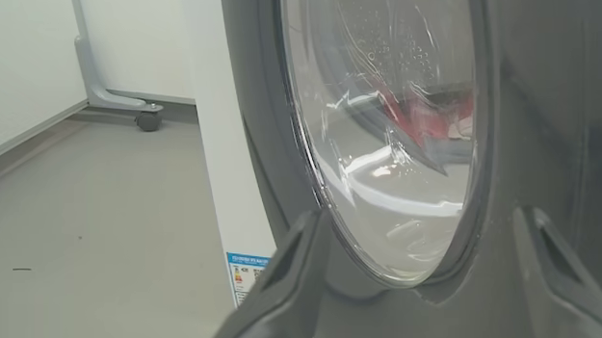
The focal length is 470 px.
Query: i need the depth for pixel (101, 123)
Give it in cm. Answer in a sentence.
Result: Seen from the camera, pixel (101, 123) lies at a depth of 133.0 cm.
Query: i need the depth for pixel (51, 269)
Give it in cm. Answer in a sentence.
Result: Seen from the camera, pixel (51, 269) lies at a depth of 84.3 cm.
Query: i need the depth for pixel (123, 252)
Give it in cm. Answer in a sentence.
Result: Seen from the camera, pixel (123, 252) lies at a depth of 86.1 cm.
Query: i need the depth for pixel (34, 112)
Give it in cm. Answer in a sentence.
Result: Seen from the camera, pixel (34, 112) lies at a depth of 114.5 cm.
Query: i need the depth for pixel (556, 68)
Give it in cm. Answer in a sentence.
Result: Seen from the camera, pixel (556, 68) lies at a depth of 10.3 cm.
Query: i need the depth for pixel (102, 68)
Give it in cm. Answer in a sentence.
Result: Seen from the camera, pixel (102, 68) lies at a depth of 126.3 cm.
